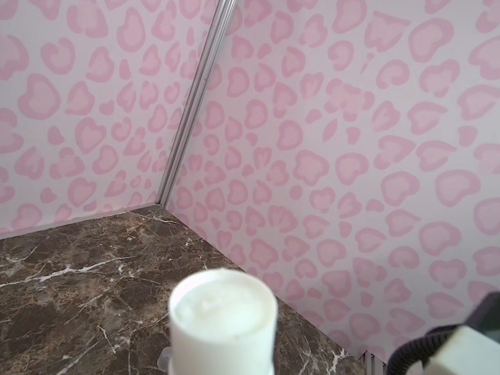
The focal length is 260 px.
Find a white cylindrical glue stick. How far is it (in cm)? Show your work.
Position in the image: (223, 304)
Edge pixels: (170, 363), (273, 365)
Size in pixels = √((273 - 170)² + (365 - 363)²) = 103 px
Real size ≈ 2.2 cm
Depth = focal length · real size / size in pixels = 260 · 2.2 / 103 = 5.6 cm
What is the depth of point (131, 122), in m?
0.652
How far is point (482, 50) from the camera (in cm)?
49.6
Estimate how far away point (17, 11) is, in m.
0.387
